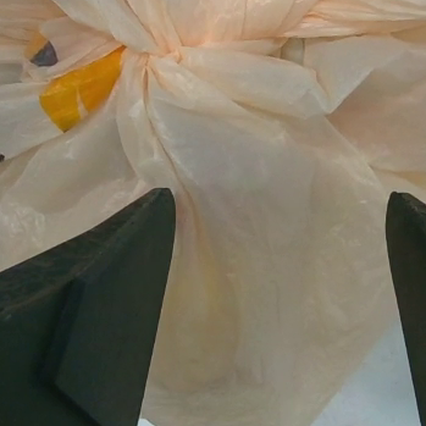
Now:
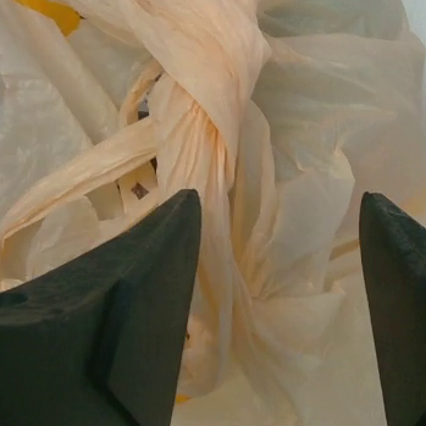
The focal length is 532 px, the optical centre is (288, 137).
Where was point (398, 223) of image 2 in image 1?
on the gripper
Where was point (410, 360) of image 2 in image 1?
on the gripper
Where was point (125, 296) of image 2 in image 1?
on the gripper
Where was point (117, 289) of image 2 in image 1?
on the gripper
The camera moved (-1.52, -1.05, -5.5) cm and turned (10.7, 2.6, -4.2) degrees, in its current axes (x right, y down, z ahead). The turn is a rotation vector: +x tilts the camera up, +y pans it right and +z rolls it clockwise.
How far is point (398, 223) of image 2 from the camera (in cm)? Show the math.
Match in image 1: it moves with the camera, so can't triangulate
Estimated depth ≈ 11.3 cm
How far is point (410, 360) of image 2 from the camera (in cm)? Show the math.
Match in image 1: it moves with the camera, so can't triangulate
Estimated depth ≈ 9.2 cm
